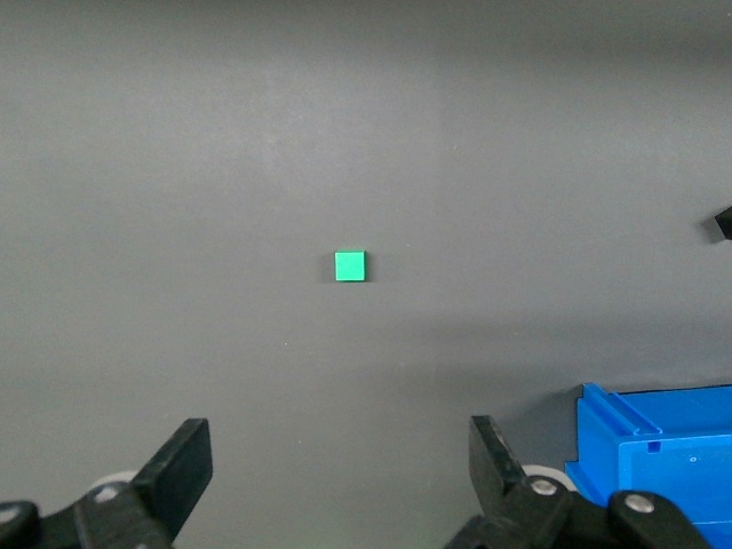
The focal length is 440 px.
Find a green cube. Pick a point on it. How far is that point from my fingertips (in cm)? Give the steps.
Where the fingertips would meet: at (341, 447), depth ≈ 16.4 cm
Green cube: at (350, 265), depth ≈ 55.3 cm
Forward = object depth − fingertip depth = 55.3 − 16.4 = 38.9 cm
Right of the fingertips ≈ -1.3 cm
Down from the fingertips ≈ -7.9 cm
Distance = √(forward² + right² + down²) = √(38.9² + (-1.3)² + (-7.9)²) = 39.7 cm
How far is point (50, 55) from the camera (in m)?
0.551
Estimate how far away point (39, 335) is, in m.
0.614
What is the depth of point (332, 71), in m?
0.543
